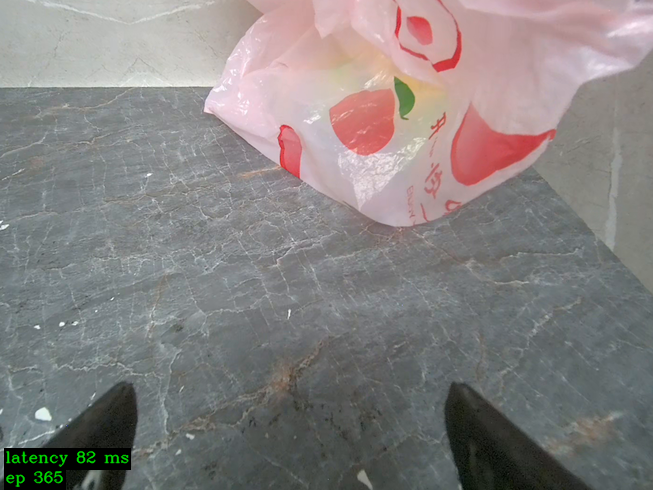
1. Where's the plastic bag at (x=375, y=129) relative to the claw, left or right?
My answer: right.
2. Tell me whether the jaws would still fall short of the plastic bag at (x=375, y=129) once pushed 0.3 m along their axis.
no
